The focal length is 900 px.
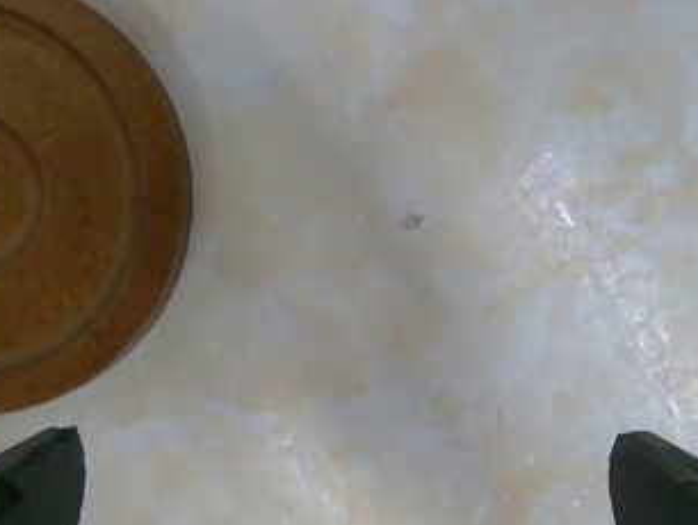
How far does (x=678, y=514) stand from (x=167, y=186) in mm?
142

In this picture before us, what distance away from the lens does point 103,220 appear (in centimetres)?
21.9

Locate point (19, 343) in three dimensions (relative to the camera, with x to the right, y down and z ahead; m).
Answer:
(-0.081, 0.020, 0.221)

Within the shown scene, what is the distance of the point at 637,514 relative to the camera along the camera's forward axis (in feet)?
0.438

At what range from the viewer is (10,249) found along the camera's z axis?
0.222 meters

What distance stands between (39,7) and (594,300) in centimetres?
15.1

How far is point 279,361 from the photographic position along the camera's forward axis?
228 millimetres

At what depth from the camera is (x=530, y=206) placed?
0.223 metres

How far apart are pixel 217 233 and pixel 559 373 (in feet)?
0.306

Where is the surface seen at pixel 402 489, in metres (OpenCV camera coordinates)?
(0.014, 0.059, 0.229)

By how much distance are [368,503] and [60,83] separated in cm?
12.9

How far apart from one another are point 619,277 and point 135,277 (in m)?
0.120

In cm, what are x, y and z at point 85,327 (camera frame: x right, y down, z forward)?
(-6.5, 1.6, 22.0)

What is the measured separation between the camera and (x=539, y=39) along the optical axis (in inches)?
8.69

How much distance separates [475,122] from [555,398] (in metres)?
0.072

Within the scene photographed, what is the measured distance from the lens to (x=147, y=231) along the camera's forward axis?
218mm

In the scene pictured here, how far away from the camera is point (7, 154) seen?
0.221 m

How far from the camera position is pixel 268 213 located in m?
0.226
